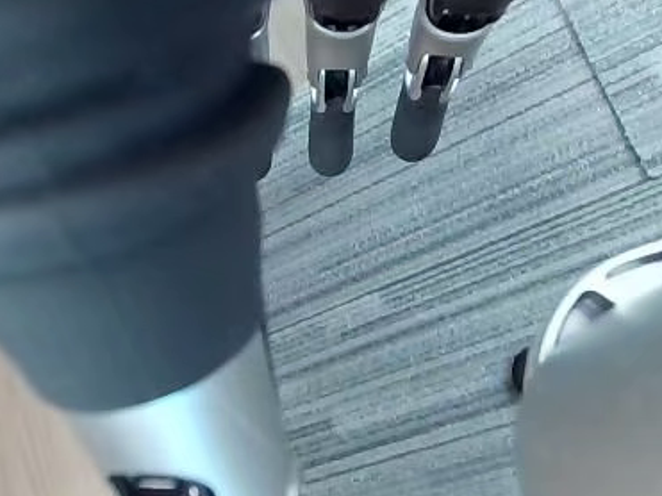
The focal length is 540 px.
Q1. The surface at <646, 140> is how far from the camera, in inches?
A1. 22.8in.

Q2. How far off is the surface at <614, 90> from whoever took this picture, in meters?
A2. 0.596m.

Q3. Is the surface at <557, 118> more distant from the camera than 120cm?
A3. No.

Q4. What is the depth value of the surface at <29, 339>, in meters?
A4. 0.068m.

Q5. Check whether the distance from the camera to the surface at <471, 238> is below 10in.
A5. No.

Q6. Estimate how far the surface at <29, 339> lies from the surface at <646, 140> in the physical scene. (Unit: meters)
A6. 0.627m.

